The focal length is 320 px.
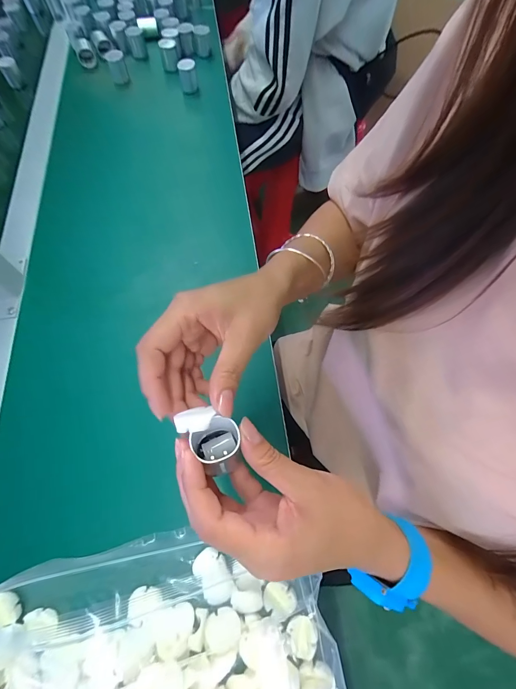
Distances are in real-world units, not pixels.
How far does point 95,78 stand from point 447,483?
0.817m

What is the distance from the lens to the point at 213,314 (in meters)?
0.209

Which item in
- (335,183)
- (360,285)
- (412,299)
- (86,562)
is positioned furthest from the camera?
(335,183)

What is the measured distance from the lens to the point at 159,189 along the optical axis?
57.1 centimetres

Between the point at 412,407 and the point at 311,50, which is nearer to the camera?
the point at 412,407

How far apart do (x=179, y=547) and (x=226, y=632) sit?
0.233 ft

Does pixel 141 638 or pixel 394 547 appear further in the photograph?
pixel 141 638

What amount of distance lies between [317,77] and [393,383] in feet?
2.615

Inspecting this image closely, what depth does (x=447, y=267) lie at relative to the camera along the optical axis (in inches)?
7.59

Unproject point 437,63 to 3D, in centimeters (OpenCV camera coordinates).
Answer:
(10.6, -16.6, 18.9)

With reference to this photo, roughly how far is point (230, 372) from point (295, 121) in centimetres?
82.8

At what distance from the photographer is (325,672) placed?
242 mm

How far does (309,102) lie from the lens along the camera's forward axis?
2.511 feet

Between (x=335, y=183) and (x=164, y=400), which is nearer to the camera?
(x=164, y=400)

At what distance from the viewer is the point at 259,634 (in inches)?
9.82

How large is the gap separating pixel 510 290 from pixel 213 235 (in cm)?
61.4

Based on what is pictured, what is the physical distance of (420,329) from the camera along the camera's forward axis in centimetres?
21.6

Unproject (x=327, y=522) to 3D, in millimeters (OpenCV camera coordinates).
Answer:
(38, 97, 175)

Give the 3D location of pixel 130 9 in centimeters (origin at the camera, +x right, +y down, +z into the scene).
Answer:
(-25.1, -65.6, 62.9)

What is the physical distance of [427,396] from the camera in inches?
8.42

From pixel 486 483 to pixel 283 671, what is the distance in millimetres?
202

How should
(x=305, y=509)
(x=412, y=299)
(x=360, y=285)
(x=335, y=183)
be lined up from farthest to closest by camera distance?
(x=335, y=183) → (x=360, y=285) → (x=412, y=299) → (x=305, y=509)

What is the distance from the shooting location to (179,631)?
24.5 centimetres
